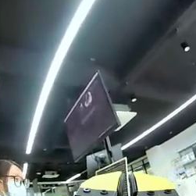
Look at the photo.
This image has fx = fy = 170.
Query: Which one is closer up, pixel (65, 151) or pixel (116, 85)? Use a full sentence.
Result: For pixel (65, 151) versus pixel (116, 85), closer to the camera is pixel (116, 85).
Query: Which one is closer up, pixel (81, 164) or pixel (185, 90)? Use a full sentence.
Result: For pixel (81, 164) versus pixel (185, 90), closer to the camera is pixel (185, 90).
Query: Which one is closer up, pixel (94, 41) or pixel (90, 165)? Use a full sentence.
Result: For pixel (94, 41) versus pixel (90, 165), closer to the camera is pixel (90, 165).
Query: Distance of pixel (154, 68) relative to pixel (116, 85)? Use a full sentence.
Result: The direct distance between pixel (116, 85) and pixel (154, 68) works out to 0.86 metres.
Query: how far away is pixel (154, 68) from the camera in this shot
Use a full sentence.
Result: The depth at pixel (154, 68) is 3.17 metres.
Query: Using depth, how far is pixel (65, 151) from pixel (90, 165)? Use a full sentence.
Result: The 3D distance between pixel (65, 151) and pixel (90, 165) comes to 3.53 metres.
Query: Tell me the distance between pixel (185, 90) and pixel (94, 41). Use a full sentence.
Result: Pixel (185, 90) and pixel (94, 41) sit about 2.66 metres from each other.
